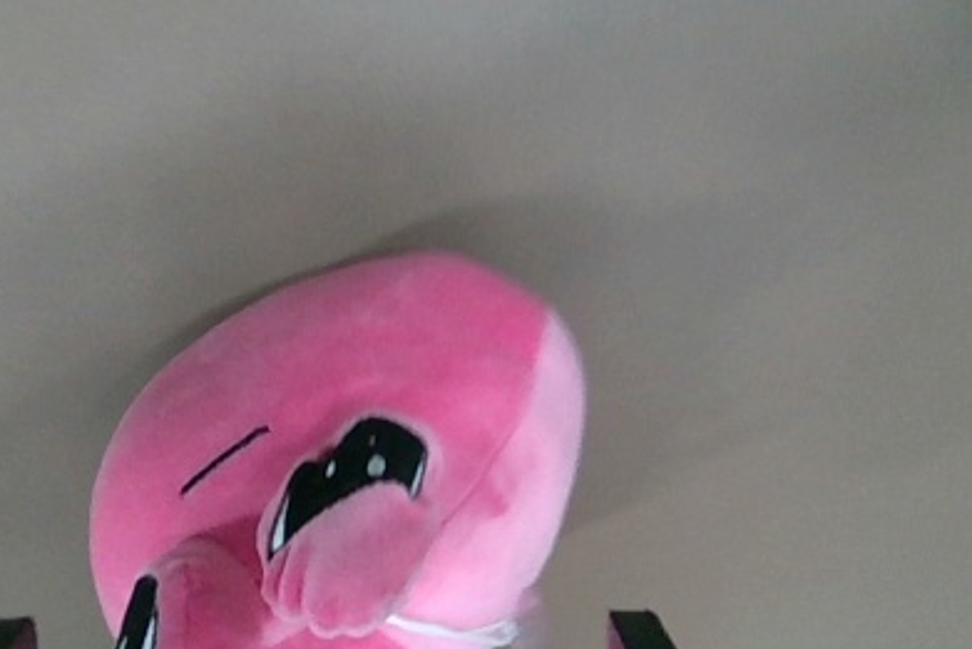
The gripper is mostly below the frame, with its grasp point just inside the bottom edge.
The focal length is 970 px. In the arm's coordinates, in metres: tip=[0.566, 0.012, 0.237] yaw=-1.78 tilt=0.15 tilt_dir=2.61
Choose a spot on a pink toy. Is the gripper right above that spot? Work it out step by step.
Pink toy: at (331, 501)
Going straight down, the gripper lands at: (355, 445)
Error right in the picture ≈ -0.005 m
Error up in the picture ≈ -0.007 m
Picture right, in the arm's axes = (cos(yaw), sin(yaw)) = (cos(-1.78), sin(-1.78)) = (-0.208, -0.978)
Picture up, in the arm's axes = (-sin(yaw), cos(yaw)) = (0.978, -0.208)
Move = error right × picture right + error up × picture up = -0.005 × (-0.208, -0.978) + (-0.007) × (0.978, -0.208) = (-0.006, 0.006) m
Goal = tip + move = (0.566, 0.012) + (-0.006, 0.006) = (0.560, 0.018) m
Length of the move = √((-0.006)² + 0.006²) = 0.008 m
Lined up (within 0.02 m)? 0.008 < 0.02, so yes
